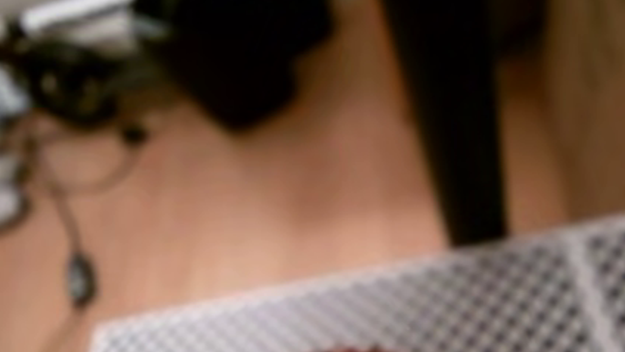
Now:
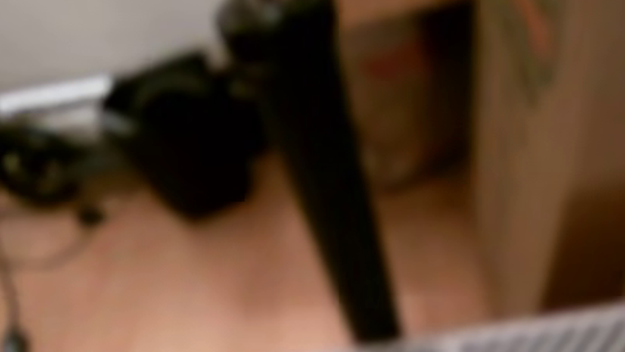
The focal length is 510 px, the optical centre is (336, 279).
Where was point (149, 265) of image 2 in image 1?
[199, 182]
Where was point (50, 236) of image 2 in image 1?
[97, 158]
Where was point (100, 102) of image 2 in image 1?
[130, 6]
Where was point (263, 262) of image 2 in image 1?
[314, 171]
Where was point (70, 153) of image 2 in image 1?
[105, 68]
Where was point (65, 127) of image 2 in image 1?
[97, 38]
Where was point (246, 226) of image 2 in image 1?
[294, 133]
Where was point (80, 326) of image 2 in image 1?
[139, 247]
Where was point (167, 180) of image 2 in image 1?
[207, 88]
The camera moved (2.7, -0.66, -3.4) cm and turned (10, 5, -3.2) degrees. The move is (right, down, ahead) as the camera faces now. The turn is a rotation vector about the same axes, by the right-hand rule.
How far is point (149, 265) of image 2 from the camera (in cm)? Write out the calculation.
In image 1: (199, 182)
Lens distortion: small
Corrected for the turn = (199, 182) rotated by (-10, -5, 3.2) degrees = (156, 262)
Shift in x = 156 - 149 = 7 px, too small to triangulate
Estimated depth ≈ 112.2 cm
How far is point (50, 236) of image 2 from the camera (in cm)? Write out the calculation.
In image 1: (97, 158)
Lens distortion: small
Corrected for the turn = (97, 158) rotated by (-10, -5, 3.2) degrees = (53, 231)
Shift in y = 231 - 236 = -5 px, too small to triangulate
Estimated depth ≈ 124.5 cm
